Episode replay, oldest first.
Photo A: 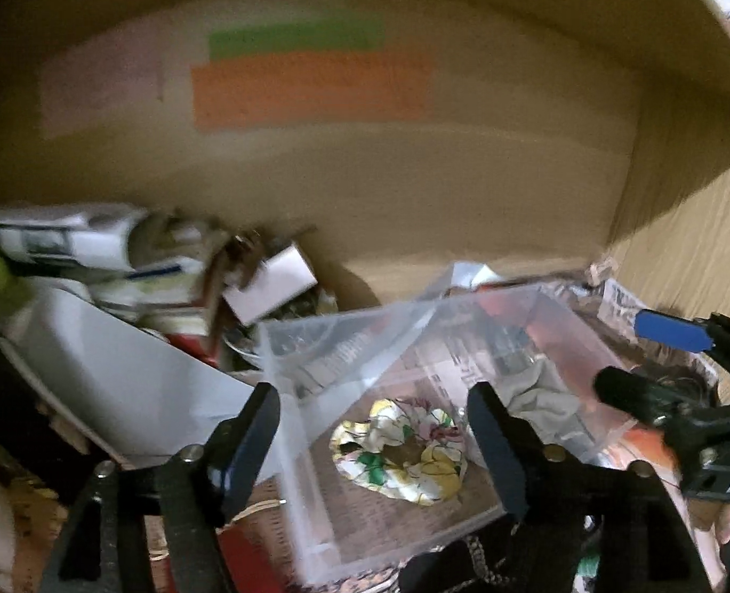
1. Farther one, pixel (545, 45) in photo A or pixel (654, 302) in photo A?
Pixel (654, 302) in photo A is the farther one.
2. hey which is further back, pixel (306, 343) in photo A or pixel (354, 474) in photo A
That would be pixel (306, 343) in photo A.
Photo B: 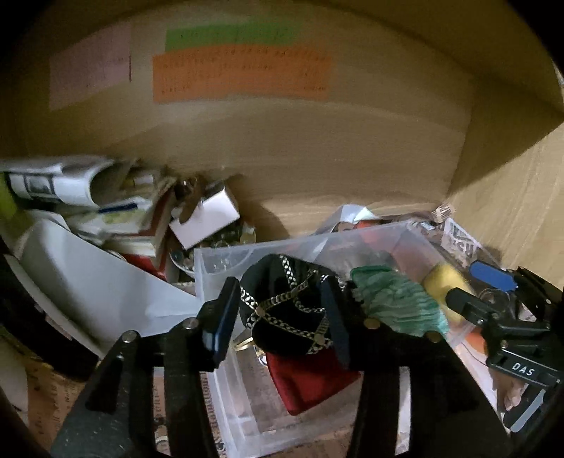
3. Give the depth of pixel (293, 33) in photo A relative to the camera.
Close to 19.6 cm.
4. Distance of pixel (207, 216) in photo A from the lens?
Depth: 27.4 cm.
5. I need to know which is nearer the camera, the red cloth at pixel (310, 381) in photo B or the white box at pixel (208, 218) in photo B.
The red cloth, I think.
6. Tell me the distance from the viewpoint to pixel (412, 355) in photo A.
Roughly 29.6 cm.
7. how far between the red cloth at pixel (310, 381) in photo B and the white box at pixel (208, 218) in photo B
My estimate is 17.6 cm.
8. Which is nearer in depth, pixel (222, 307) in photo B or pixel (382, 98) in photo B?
Pixel (222, 307) in photo B.
